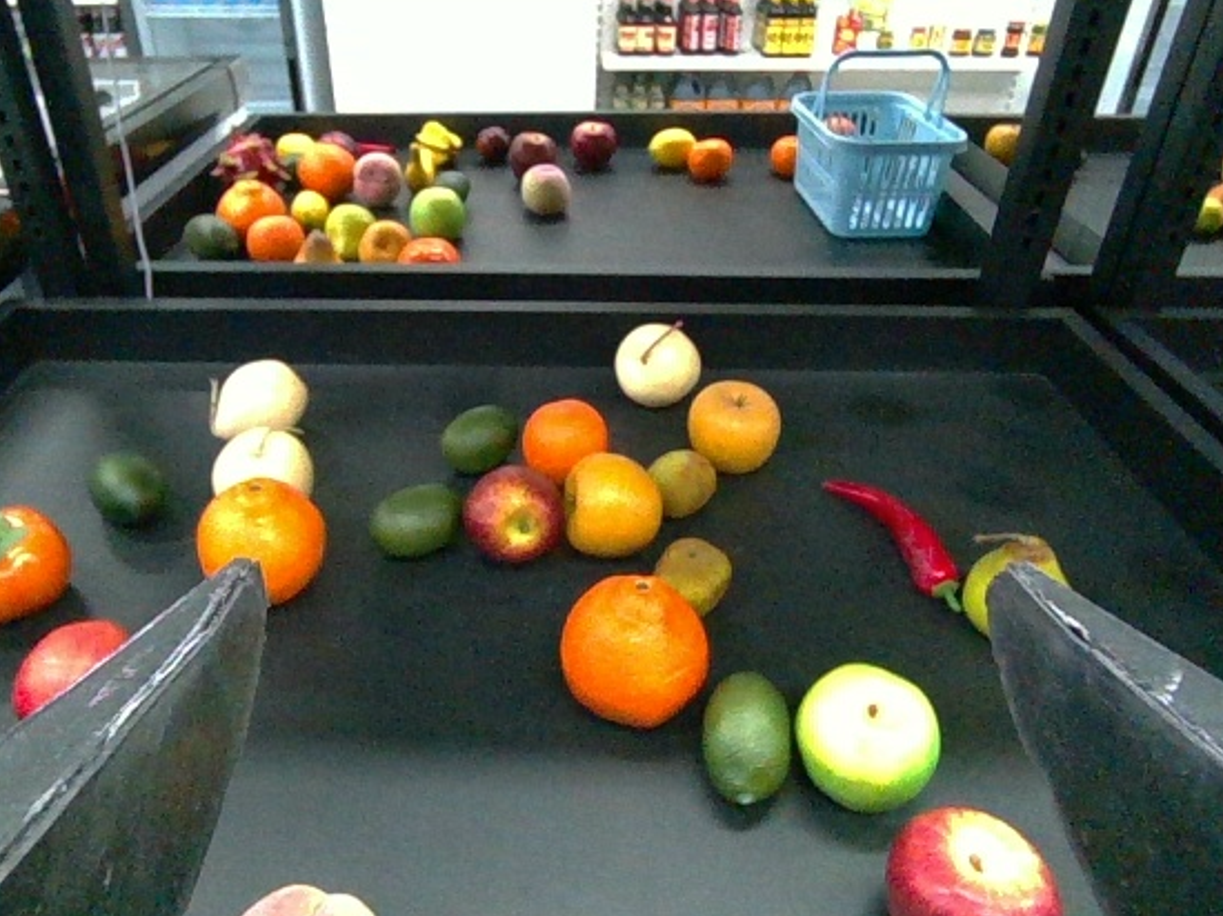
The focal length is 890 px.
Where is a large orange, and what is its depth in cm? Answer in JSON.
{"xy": [632, 645], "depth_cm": 56.9}
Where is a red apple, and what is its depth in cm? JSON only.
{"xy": [514, 514], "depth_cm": 71.3}
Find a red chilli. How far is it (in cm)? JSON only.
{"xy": [901, 536], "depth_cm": 74.8}
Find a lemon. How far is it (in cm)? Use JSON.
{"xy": [672, 147], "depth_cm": 172.5}
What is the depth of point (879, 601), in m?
0.70
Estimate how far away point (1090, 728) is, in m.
0.08
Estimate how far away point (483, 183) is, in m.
1.66
